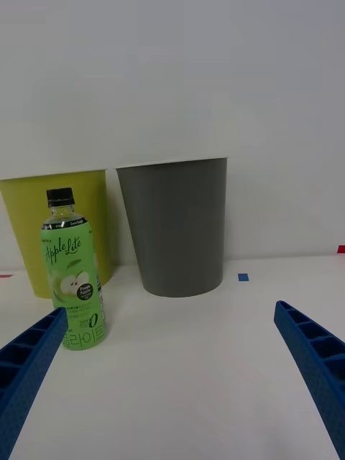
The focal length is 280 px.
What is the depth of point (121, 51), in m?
0.554
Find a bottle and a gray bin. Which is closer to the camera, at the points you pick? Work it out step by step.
Bottle: pixel (66, 243), depth ≈ 32.9 cm
Gray bin: pixel (176, 226), depth ≈ 45.0 cm
Compare the depths: 32.9 < 45.0
Answer: bottle
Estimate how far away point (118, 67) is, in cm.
56.3
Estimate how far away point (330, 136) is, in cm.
56.4
